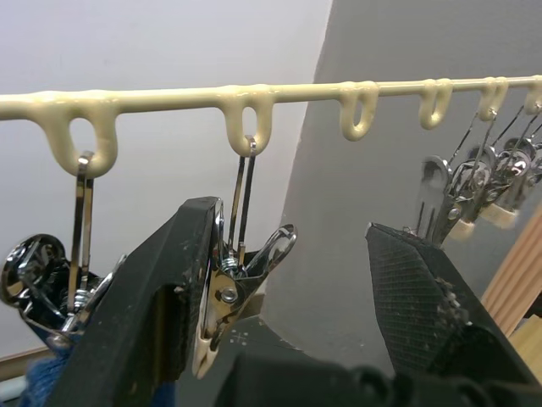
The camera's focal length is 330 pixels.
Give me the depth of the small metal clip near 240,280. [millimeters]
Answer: I'd say 103 millimeters.
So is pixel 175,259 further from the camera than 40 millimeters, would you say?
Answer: Yes
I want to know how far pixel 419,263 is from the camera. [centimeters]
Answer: It's roughly 7.6 centimeters from the lens.
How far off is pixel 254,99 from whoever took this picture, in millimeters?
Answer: The camera is 101 millimeters from pixel 254,99.
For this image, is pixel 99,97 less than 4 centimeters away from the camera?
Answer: No
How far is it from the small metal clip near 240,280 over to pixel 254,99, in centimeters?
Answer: Estimated: 5.6 centimeters.
